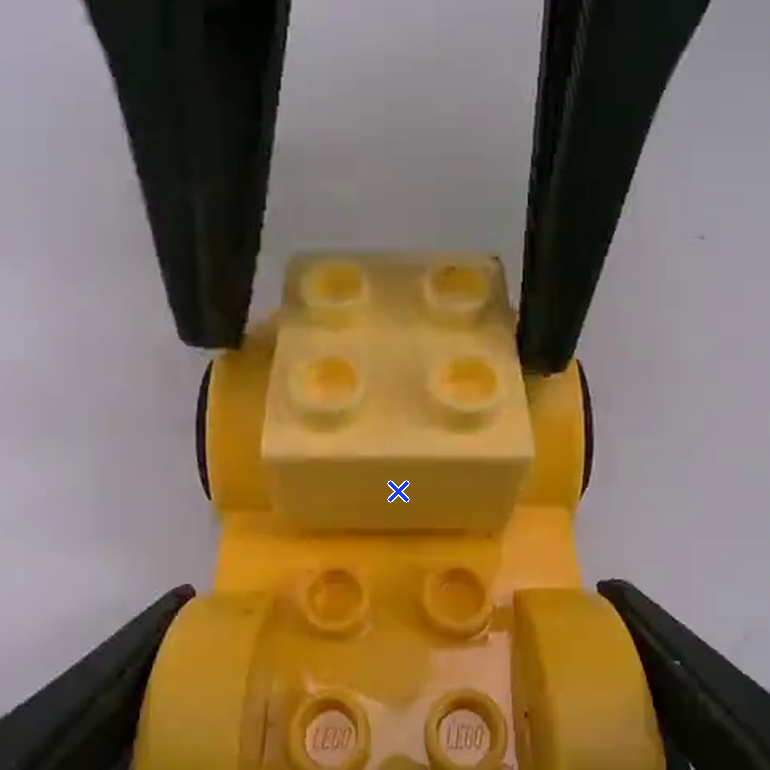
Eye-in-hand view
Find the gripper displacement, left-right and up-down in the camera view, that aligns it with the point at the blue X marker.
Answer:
0.000 metres left and 0.027 metres up, roughly.
